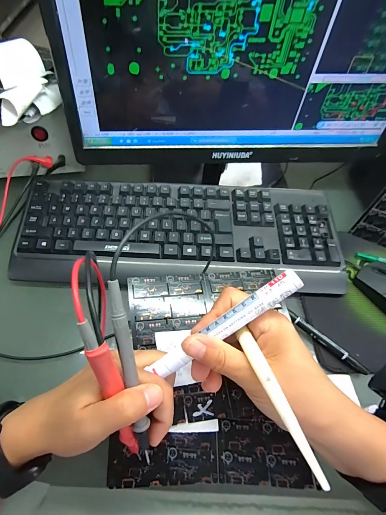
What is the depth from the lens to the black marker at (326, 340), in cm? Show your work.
Opposite edges: (289, 315), (368, 374)
Physical size across the view ≈ 11.7 cm
Apparent size = sqrt((368 - 289)^2 + (374 - 315)^2) = 99 px
Focal length ≈ 270 px
Distance from the camera = focal length * physical size / apparent size = 270 * 11.7 / 99 = 31.9 cm
